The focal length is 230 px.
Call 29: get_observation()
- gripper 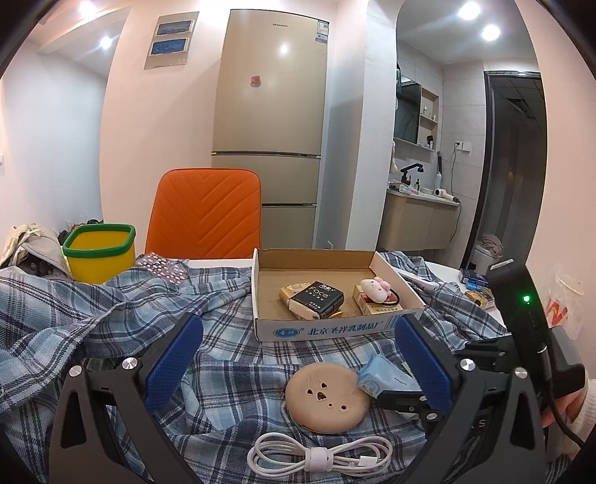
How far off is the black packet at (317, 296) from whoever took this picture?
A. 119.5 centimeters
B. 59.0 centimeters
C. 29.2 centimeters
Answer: C
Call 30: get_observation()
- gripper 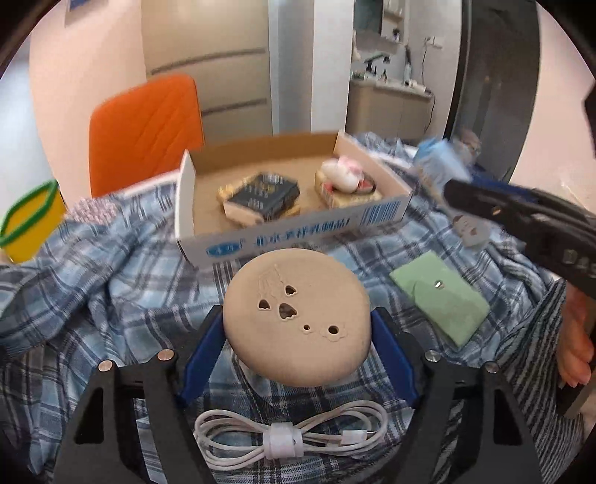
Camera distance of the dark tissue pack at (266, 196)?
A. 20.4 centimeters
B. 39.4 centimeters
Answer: A
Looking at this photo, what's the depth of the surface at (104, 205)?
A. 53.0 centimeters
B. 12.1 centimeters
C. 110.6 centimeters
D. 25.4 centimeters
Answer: D
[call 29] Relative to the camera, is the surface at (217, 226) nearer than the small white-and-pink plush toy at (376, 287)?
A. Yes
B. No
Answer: B
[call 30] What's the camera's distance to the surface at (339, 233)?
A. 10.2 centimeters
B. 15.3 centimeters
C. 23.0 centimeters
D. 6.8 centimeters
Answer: C
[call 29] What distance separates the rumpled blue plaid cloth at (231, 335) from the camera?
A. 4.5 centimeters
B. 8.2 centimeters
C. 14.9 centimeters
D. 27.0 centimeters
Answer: D
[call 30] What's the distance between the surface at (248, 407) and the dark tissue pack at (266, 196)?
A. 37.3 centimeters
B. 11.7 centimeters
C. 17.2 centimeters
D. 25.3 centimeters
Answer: C
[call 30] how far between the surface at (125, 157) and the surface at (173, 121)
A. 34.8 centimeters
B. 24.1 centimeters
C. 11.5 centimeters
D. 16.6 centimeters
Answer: D
